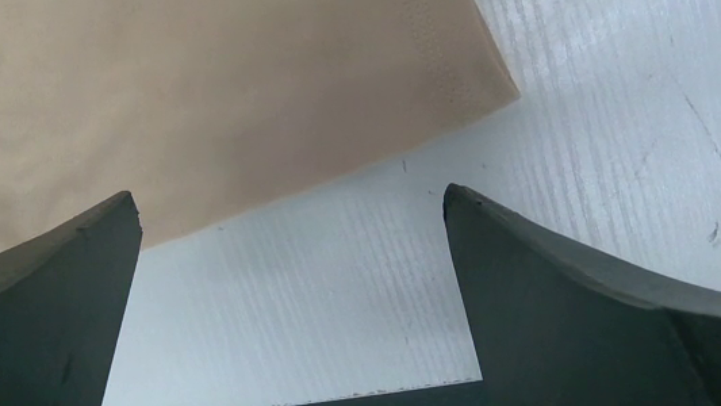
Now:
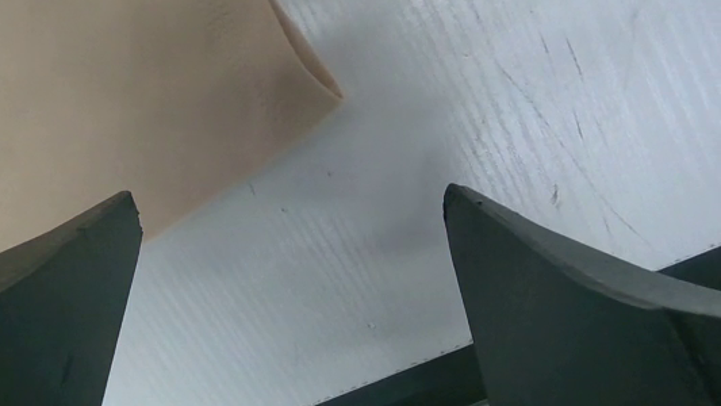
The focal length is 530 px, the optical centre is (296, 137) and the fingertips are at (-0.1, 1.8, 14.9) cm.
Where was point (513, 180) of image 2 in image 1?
[671, 210]
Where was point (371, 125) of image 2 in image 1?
[539, 125]
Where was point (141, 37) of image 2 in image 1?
[337, 4]
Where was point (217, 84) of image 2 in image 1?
[399, 60]
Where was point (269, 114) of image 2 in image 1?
[444, 96]
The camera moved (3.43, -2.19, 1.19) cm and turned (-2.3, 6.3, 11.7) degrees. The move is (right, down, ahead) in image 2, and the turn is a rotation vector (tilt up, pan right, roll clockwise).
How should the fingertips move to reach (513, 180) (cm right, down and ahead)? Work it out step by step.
In image 1: (671, 210)
Lens distortion: small
Corrected for the turn = (671, 210) rotated by (2.3, -6.3, -11.7) degrees = (594, 118)
Disparity in x = 594 - 513 = 81 px
Pixels from centre = 594 - 296 = 298 px
Depth = (focal length * move right - pixels from centre * move ahead) / disparity = (530 * 3.43 - 298 * 1.19) / 81 = (1817.9 - 354.62) / 81 = 1463.28 / 81 = 18.1 cm
Right of the camera = (x - centre x) * depth / focal length = (513 - 296) * 18.1 / 530 = 7.4 cm
Down from the camera = (y - centre y) * depth / focal length = (180 - 137) * 18.1 / 530 = 1.5 cm
Offset = (right, down, depth) - fingertips = (7.4, 1.5, 18.1) - (-0.1, 1.8, 14.9) = (7.5, -0.3, 3.2) cm
Is that point where the fingertips would close? no
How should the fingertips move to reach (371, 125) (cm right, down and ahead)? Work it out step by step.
In image 1: (539, 125)
Lens distortion: small
Corrected for the turn = (539, 125) rotated by (2.3, -6.3, -11.7) degrees = (463, 63)
Disparity in x = 463 - 371 = 92 px
Pixels from centre = 463 - 296 = 167 px
Depth = (focal length * move right - pixels from centre * move ahead) / disparity = (530 * 3.43 - 167 * 1.19) / 92 = (1817.9 - 198.73) / 92 = 1619.17 / 92 = 17.6 cm
Right of the camera = (x - centre x) * depth / focal length = (371 - 296) * 17.6 / 530 = 2.5 cm
Down from the camera = (y - centre y) * depth / focal length = (125 - 137) * 17.6 / 530 = -0.4 cm
Offset = (right, down, depth) - fingertips = (2.5, -0.4, 17.6) - (-0.1, 1.8, 14.9) = (2.6, -2.2, 2.7) cm
Is that point where the fingertips would close? no
